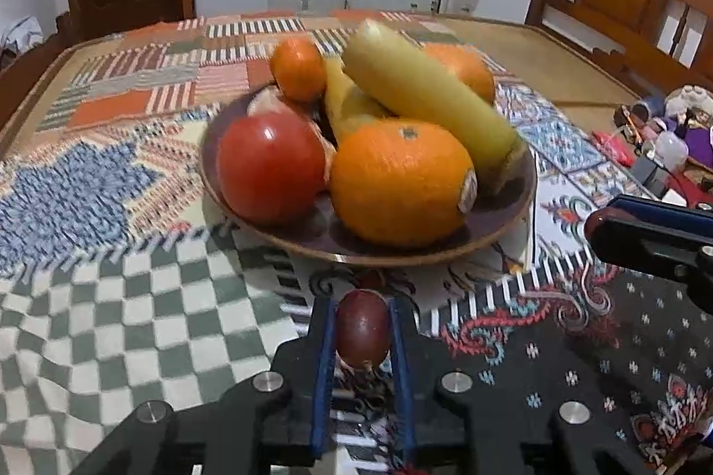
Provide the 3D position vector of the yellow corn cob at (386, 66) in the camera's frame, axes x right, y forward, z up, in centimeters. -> (1.1, 18.2, 7.2)
